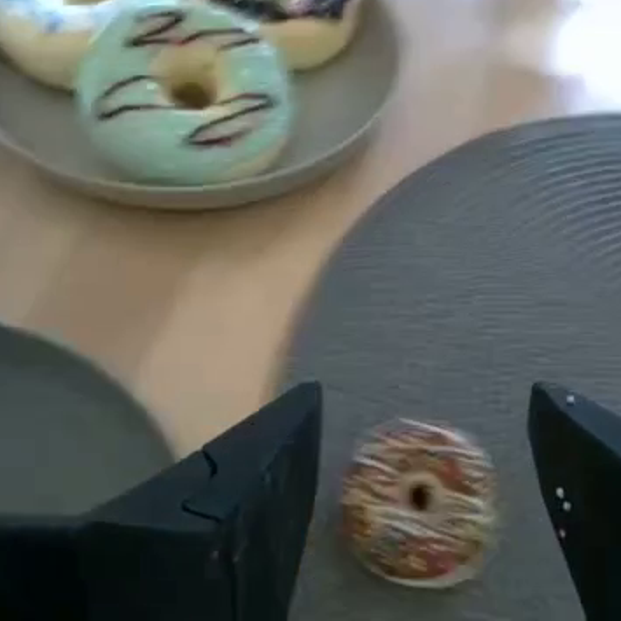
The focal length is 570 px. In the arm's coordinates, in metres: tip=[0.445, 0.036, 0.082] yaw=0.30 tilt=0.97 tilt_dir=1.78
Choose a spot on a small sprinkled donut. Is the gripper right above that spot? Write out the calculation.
Small sprinkled donut: pixel (417, 499)
Where the gripper would land: (382, 510)
Offset right in the image ≈ 0.010 m
Offset up in the image ≈ 0.004 m
Image right, in the arm's axes = (cos(yaw), sin(yaw)) = (cos(0.30), sin(0.30)) = (0.955, 0.296)
Image up, in the arm's axes = (-sin(yaw), cos(yaw)) = (-0.296, 0.955)
Move = offset right * image right + offset up * image up = 0.010 * (0.955, 0.296) + 0.004 * (-0.296, 0.955) = (0.008, 0.007) m
New position = tip + move = (0.445, 0.036) + (0.008, 0.007) = (0.453, 0.043) m
Length of the move = sqrt(0.008^2 + 0.007^2) = 0.011 m
Lined up (within 0.02 m)? 0.011 < 0.02, so yes
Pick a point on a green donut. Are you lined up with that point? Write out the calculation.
Green donut: pixel (189, 105)
Where the gripper would land: (382, 510)
Offset right in the image ≈ -0.081 m
Offset up in the image ≈ 0.152 m
Image right, in the arm's axes = (cos(yaw), sin(yaw)) = (cos(0.30), sin(0.30)) = (0.955, 0.296)
Image up, in the arm's axes = (-sin(yaw), cos(yaw)) = (-0.296, 0.955)
Move = offset right * image right + offset up * image up = -0.081 * (0.955, 0.296) + 0.152 * (-0.296, 0.955) = (-0.122, 0.121) m
New position = tip + move = (0.445, 0.036) + (-0.122, 0.121) = (0.323, 0.157) m
Length of the move = sqrt((-0.122)^2 + 0.121^2) = 0.172 m
Lined up (within 0.02 m)? 0.172 >= 0.02, so no
